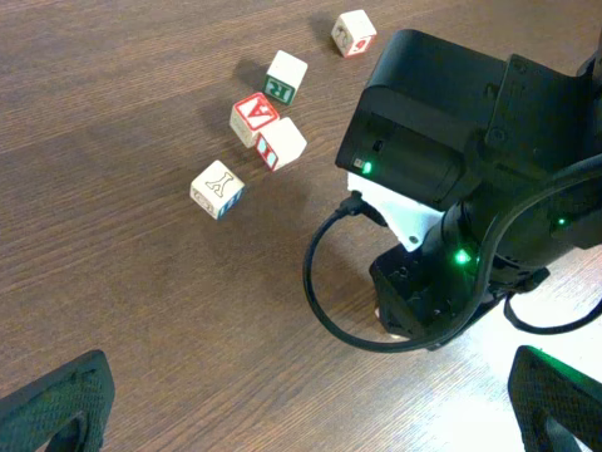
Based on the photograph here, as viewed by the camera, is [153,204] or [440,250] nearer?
[440,250]

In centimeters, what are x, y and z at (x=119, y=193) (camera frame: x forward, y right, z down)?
(33.1, -14.5, -2.6)

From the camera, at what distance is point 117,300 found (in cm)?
30.8

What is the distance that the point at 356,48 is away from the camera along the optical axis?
0.422m

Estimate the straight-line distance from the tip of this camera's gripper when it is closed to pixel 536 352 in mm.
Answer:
51

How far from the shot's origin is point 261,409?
312mm

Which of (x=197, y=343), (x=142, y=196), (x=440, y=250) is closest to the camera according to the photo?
(x=440, y=250)

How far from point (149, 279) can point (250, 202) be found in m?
0.103

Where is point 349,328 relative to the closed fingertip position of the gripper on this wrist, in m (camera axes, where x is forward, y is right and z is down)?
(0.253, 0.040, 0.054)

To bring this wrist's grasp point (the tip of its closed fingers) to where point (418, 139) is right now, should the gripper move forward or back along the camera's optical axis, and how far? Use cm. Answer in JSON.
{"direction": "forward", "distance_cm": 7.7}

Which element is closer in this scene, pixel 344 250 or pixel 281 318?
pixel 281 318

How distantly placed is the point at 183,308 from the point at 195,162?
0.406 feet

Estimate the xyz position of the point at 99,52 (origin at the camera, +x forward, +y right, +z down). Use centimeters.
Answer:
(36.0, -17.7, -15.3)

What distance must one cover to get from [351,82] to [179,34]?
17.4 centimetres

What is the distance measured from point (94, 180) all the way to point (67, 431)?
0.283 metres

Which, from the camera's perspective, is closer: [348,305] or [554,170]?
[554,170]

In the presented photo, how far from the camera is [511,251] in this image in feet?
0.637

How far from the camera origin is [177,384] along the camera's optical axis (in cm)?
30.2

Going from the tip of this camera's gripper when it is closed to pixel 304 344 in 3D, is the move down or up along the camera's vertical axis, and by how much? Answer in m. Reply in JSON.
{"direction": "down", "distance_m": 0.063}

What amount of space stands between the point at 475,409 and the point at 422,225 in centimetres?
20.7

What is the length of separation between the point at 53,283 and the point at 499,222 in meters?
0.298

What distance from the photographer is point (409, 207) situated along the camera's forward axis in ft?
0.857

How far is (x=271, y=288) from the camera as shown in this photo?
0.341m

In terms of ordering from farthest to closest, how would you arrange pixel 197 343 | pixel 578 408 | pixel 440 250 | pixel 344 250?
pixel 344 250 → pixel 197 343 → pixel 440 250 → pixel 578 408

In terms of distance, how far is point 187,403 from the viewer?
0.300m

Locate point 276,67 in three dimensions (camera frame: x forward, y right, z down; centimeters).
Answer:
(36.7, -2.2, -14.3)

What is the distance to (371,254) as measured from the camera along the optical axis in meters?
0.374
